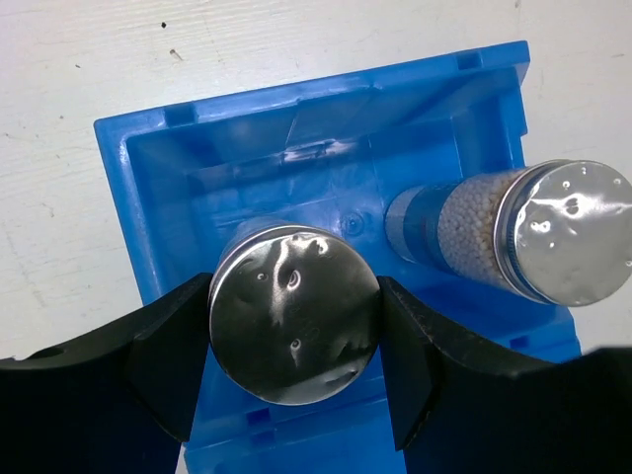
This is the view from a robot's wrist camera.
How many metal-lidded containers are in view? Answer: There are two.
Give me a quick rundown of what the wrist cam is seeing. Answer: The camera looks down into a blue plastic bin on a whitish, scuffed surface. Black gripper fingers sit on either side of a container with a shiny metal lid, and a similar container filled with small pale beads or grains leans at the right side of the bin.
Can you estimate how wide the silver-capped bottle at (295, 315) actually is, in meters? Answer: 0.054 m
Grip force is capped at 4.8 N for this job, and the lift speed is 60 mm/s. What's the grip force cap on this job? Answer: 4.8 N
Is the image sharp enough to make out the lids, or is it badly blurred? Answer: It's clear enough to make out the lids, with some bright reflections on them.
